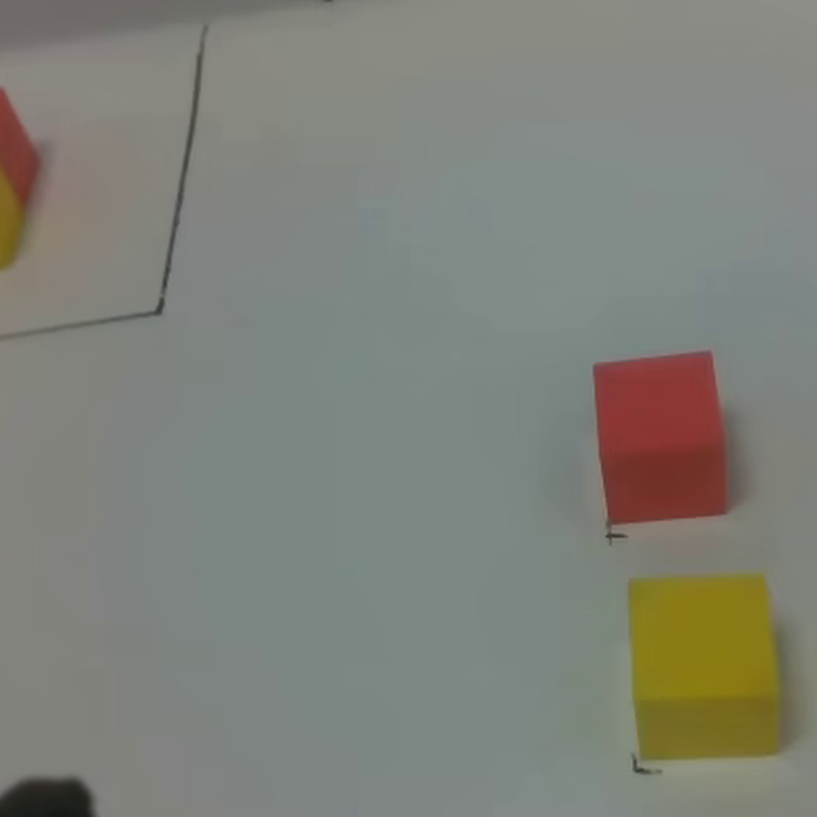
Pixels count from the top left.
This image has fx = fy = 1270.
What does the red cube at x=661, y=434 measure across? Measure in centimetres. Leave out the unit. 3.9
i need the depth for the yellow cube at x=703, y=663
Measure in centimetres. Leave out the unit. 35.6
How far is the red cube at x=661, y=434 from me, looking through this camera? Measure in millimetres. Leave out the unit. 407
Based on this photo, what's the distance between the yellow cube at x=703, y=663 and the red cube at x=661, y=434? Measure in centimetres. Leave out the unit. 8.4
